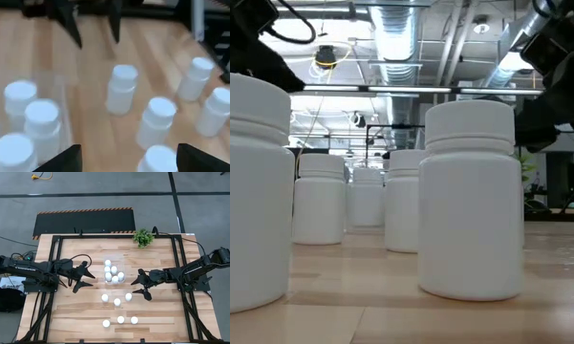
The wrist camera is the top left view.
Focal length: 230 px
Along the tool's pointing axis, how far past the tip is the basket at (53, 91), in cm?
27.6 cm.
What side-to-side motion aligns the claw with the basket at (53, 91), in cm?
Left by 10.8 cm.
